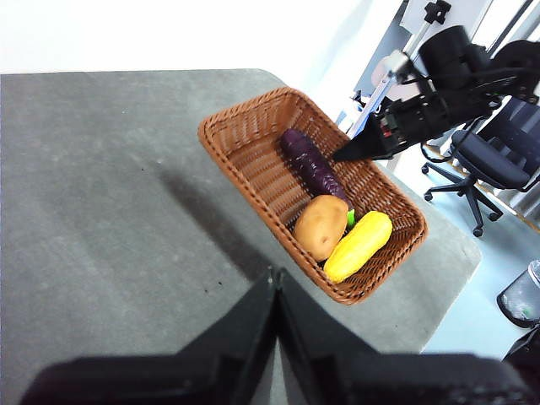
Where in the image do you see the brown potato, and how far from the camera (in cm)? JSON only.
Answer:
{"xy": [321, 226], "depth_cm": 50.2}

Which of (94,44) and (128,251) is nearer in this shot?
(128,251)

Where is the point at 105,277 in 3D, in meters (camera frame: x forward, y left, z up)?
(0.462, 0.206, -0.089)

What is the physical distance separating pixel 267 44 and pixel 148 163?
23.83 inches

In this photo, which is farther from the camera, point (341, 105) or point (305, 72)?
point (341, 105)

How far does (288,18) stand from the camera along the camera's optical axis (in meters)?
1.049

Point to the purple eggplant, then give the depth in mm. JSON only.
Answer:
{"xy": [311, 164], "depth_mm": 593}

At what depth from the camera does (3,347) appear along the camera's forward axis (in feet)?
1.201

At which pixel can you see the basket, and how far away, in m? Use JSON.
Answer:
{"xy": [245, 143], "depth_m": 0.583}

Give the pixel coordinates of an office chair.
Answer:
(498, 161)

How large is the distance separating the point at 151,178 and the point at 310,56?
0.851 meters

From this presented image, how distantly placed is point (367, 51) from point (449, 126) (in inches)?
46.84

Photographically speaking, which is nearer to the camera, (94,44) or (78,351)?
(78,351)

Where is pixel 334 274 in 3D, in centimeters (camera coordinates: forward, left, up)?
(48.4, -7.3, -9.0)

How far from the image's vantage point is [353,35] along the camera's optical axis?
1356 millimetres

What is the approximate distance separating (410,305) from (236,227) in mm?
318

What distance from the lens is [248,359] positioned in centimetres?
7.9

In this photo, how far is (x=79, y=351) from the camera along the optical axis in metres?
0.391

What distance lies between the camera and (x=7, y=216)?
0.467 meters

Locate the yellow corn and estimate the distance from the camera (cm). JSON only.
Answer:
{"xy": [359, 245], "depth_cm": 51.0}

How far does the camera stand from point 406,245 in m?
0.509

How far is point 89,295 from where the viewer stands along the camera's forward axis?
0.438m
